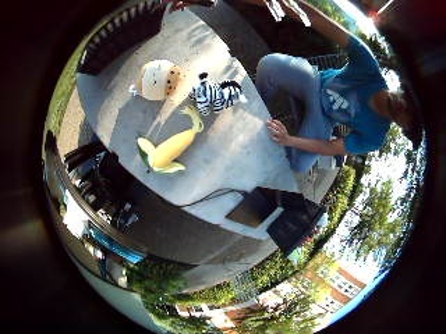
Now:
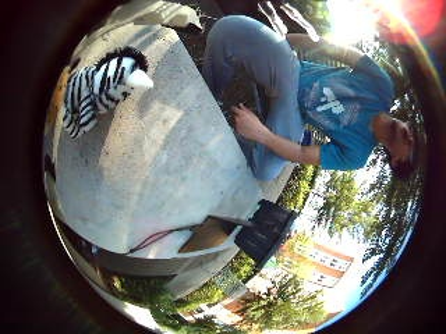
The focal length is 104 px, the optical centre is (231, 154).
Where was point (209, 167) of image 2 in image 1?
[262, 149]
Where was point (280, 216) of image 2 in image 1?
[312, 210]
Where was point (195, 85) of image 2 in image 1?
[258, 101]
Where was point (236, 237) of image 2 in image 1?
[268, 226]
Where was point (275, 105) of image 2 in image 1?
[306, 112]
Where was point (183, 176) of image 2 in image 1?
[248, 150]
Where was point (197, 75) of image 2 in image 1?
[258, 96]
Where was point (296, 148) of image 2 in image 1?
[323, 143]
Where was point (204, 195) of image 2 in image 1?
[256, 168]
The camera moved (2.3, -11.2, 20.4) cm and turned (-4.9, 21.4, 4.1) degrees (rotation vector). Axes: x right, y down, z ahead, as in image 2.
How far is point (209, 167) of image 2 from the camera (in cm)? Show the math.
In image 1: (262, 149)
Lens distortion: small
Corrected for the turn = (262, 149) rotated by (4.9, -21.4, -4.1) degrees = (222, 140)
Parallax in y = 140 - 167 = -27 px
Pixels from centre = 140 - 154 = -14 px
Depth = (focal length * move down - pixels from centre * move ahead) / parallax = (104 * (-11.2) - (-14) * 20.4) / (-27) = (-1164.8 - (-285.6)) / (-27) = -879.2 / (-27) = 32.6 cm
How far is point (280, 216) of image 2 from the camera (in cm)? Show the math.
In image 1: (312, 210)
Lens distortion: too large to triangulate
Depth: about 62.9 cm
